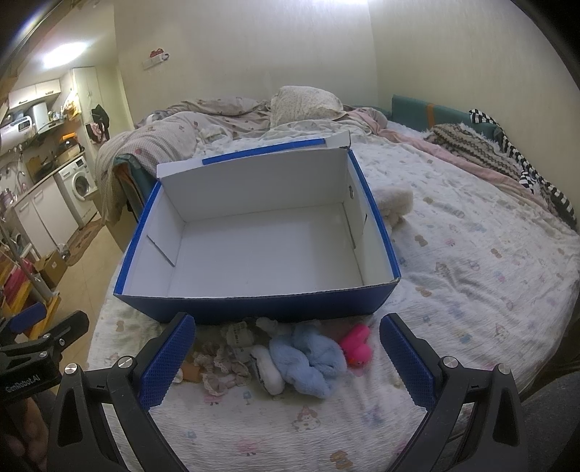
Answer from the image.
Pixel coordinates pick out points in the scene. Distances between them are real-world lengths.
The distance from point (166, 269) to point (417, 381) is 0.384 m.
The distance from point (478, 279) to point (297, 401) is 0.336 m.
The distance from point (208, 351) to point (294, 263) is 0.184 m.
